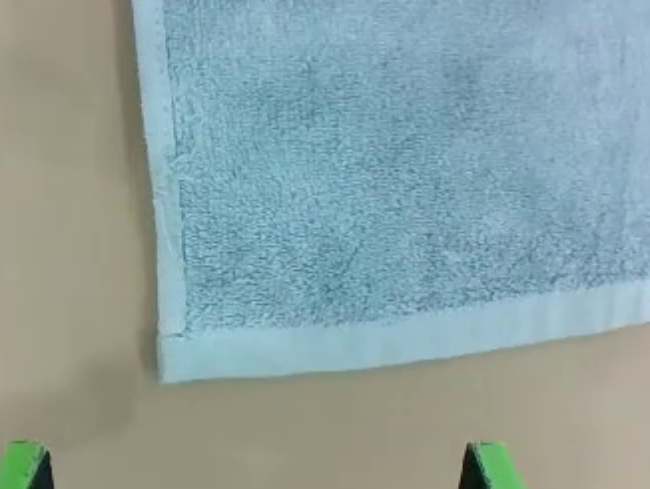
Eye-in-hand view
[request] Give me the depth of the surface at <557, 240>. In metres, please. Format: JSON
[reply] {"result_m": 0.243}
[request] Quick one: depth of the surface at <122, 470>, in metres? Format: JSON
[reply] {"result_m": 0.224}
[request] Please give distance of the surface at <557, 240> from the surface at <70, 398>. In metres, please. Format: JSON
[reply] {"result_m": 0.170}
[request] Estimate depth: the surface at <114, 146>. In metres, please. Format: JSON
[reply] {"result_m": 0.190}
